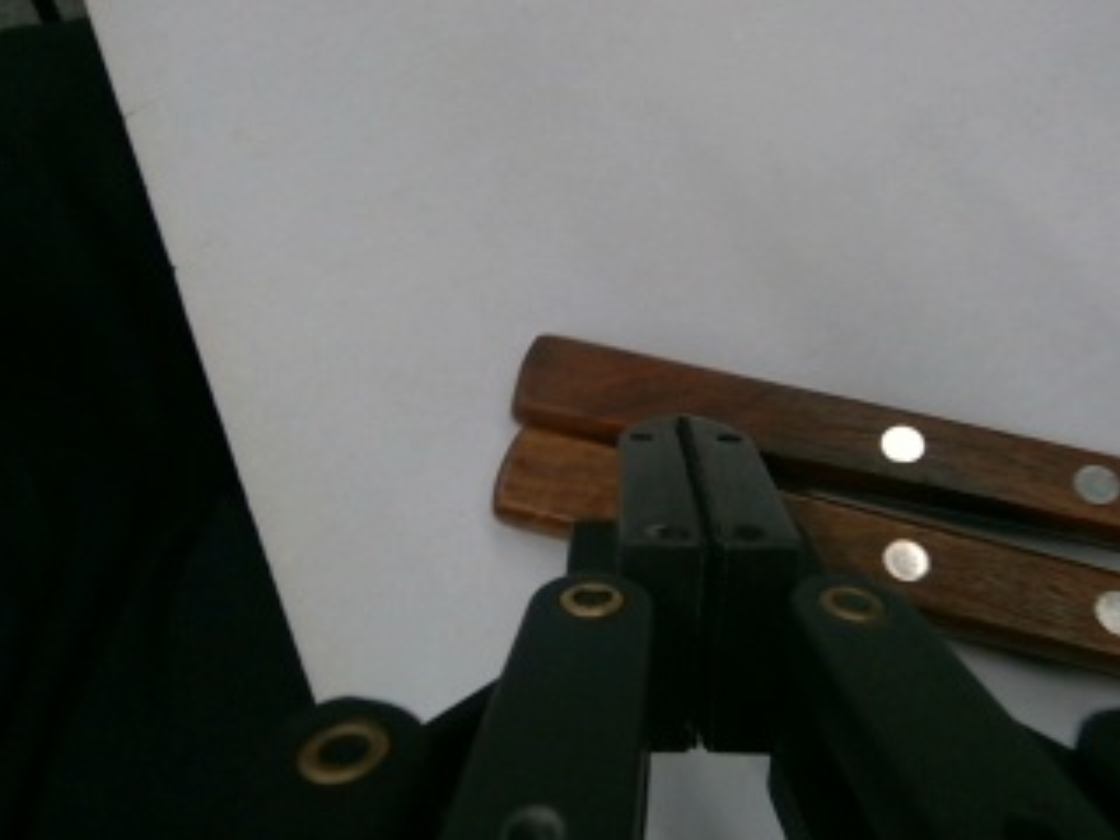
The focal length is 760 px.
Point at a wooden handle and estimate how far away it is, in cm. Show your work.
Location: (593, 390)
Edge pixels: (836, 486), (854, 404)
Size in the image = √((854 - 836)² + (486 - 404)²) = 84 px
Physical size ≈ 1.3 cm
Distance from the camera = focal length × physical size / size in the image = 760 × 1.3 / 84 = 11.8 cm
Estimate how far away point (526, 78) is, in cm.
16.7
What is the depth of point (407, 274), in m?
0.15
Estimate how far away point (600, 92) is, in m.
0.16
